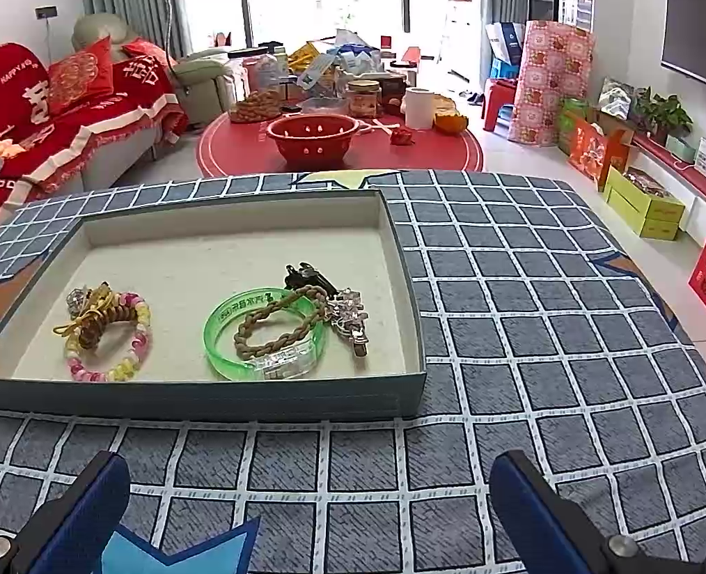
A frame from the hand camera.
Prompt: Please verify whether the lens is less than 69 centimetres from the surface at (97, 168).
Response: No.

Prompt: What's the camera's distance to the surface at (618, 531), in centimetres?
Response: Looks like 16 centimetres.

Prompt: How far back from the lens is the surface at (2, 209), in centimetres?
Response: Somewhere near 87 centimetres.

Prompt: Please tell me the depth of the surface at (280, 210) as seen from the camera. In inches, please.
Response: Somewhere near 14 inches.

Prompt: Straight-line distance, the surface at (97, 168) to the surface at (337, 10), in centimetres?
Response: About 362 centimetres apart.

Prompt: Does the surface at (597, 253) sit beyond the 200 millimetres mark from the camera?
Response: Yes.

